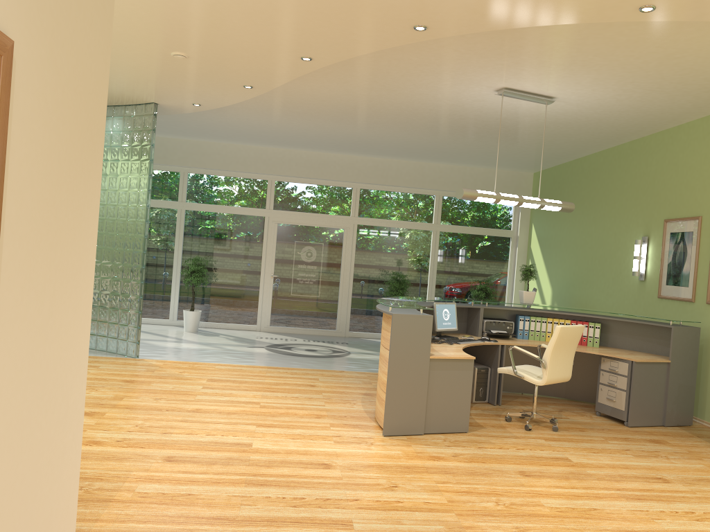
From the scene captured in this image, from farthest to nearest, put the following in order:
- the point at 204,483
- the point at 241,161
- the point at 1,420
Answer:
the point at 241,161, the point at 204,483, the point at 1,420

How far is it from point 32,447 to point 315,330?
957 centimetres

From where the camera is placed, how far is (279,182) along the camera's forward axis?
11789 millimetres

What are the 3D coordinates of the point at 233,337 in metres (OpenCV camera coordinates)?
(-2.11, 1.24, 10.64)

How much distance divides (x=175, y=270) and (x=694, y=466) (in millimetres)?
9089

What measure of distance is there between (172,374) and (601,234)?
21.3 feet

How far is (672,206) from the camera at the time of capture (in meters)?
7.65

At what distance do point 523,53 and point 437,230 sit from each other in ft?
21.8

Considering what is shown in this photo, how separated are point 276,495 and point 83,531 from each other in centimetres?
114

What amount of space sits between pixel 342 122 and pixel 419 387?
479cm

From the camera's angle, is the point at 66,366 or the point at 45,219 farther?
the point at 66,366

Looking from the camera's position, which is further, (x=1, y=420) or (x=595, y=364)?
(x=595, y=364)

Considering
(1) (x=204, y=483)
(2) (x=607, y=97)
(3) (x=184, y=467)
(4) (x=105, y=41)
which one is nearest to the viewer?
(4) (x=105, y=41)

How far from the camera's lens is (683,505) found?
168 inches

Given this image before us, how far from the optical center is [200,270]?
10972mm

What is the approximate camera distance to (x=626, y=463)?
5.14m

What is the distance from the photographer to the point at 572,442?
5649 mm

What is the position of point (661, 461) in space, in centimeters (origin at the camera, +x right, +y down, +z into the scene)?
(262, 167, 526)

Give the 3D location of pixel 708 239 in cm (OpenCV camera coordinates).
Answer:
(399, -30, 695)

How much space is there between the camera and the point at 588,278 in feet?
31.7

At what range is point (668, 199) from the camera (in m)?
7.75

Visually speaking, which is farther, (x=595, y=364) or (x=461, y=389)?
(x=595, y=364)

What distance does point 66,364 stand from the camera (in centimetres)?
266
